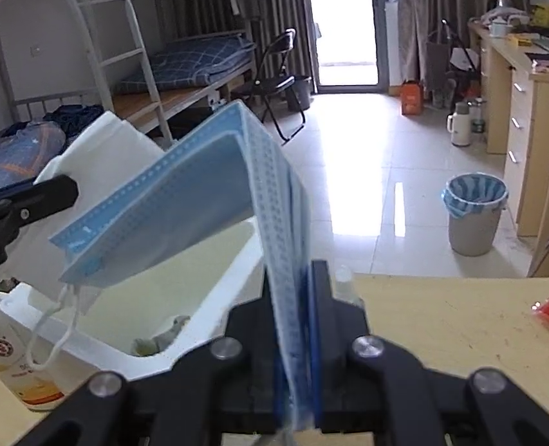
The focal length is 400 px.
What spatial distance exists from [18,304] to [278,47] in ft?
8.554

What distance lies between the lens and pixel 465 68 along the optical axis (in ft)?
7.918

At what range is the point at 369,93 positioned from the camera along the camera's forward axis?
11.468 feet

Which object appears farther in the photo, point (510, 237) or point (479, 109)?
point (479, 109)

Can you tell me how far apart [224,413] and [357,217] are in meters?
1.868

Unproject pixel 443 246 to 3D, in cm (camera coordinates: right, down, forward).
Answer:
(72.6, 11.8, 160.3)

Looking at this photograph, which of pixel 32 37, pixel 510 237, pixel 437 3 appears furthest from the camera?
pixel 437 3

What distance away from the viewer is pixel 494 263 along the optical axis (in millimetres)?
1445

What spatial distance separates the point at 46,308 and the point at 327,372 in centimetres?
27.1

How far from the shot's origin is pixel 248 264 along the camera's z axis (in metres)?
0.264

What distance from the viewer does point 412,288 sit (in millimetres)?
437

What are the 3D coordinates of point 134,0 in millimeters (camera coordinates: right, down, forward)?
(-1333, -1997, 3047)

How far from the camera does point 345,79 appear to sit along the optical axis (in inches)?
140.55

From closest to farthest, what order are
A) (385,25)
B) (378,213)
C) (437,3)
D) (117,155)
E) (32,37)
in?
(117,155)
(378,213)
(32,37)
(437,3)
(385,25)

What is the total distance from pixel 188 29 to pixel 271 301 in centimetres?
412.1

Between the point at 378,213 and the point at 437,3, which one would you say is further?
the point at 437,3

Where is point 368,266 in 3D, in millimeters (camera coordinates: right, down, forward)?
(384, 183, 1594)

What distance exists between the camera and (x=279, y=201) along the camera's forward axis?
104 millimetres

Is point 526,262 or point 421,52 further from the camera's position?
point 421,52

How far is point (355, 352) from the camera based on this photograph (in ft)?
0.258

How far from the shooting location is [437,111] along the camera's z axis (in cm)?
293.6

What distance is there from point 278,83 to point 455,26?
1.619 meters

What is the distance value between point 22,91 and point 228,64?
1.684 meters
